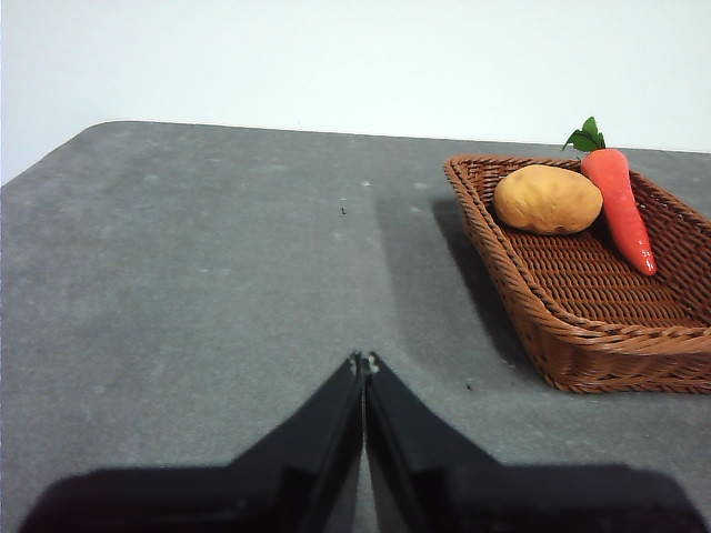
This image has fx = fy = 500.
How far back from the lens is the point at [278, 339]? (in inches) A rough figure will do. roughly 13 in
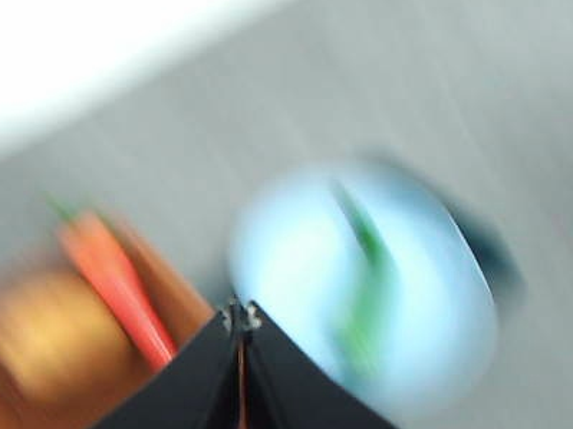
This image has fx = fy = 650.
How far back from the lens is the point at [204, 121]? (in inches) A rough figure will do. roughly 29 in
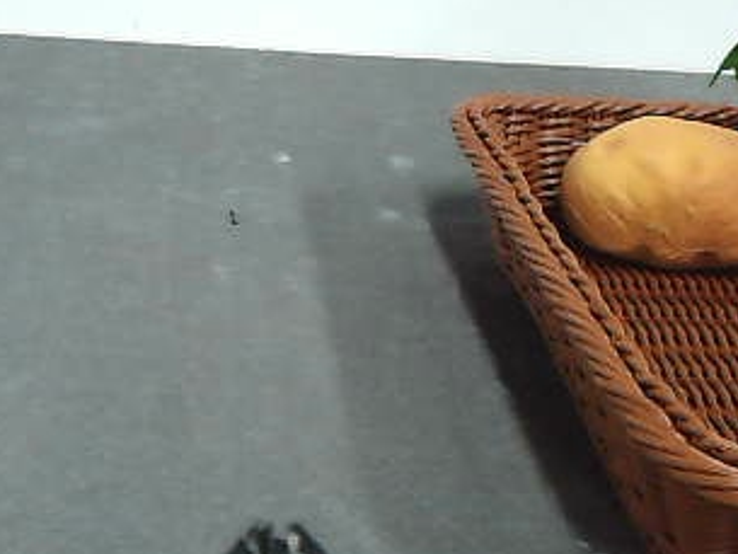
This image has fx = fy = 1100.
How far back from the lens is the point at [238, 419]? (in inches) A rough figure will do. roughly 14 in
